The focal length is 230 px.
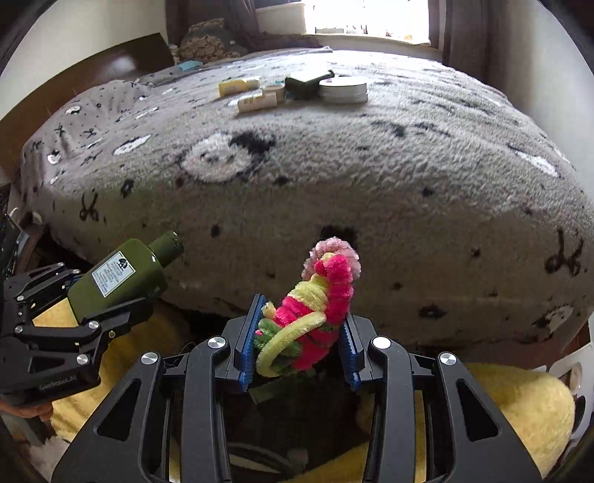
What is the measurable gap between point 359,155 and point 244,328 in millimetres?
146

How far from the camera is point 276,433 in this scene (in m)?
0.363

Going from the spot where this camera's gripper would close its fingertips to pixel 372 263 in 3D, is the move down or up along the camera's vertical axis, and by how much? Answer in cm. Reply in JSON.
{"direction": "up", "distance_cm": 2.2}

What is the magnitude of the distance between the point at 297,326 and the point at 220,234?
4.90 inches

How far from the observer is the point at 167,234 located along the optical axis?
160mm

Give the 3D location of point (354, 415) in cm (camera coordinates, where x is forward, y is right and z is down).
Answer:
(36.1, 11.9, 35.0)

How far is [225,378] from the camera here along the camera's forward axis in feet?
0.200

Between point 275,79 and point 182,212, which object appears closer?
point 182,212

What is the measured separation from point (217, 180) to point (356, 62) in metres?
0.636

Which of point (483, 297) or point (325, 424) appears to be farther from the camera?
point (325, 424)

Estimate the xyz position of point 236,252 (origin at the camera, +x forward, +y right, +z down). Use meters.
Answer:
(0.189, -0.051, 0.007)

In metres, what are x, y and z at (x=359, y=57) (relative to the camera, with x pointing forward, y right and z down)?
(0.599, 0.229, -0.676)

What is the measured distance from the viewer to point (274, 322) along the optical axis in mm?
93

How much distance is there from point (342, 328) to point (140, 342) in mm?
398

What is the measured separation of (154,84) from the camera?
0.850 m

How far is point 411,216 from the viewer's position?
0.463 ft

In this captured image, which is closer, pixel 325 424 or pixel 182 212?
pixel 182 212

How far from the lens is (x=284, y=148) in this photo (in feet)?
0.582

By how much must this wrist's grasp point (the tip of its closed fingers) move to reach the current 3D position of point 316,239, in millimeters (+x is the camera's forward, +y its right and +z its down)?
(35, 13, -40)

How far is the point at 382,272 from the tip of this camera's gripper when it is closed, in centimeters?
7.3

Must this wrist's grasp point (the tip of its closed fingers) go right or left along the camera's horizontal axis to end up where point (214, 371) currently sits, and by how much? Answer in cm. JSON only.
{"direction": "left", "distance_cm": 2.7}

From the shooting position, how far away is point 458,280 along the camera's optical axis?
14.7 cm

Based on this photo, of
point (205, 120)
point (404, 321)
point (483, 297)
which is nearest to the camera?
point (483, 297)

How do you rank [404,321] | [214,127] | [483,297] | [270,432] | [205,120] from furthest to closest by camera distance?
[270,432] → [205,120] → [214,127] → [404,321] → [483,297]

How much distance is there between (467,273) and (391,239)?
72mm

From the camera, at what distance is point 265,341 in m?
0.089

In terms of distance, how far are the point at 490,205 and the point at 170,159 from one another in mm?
298
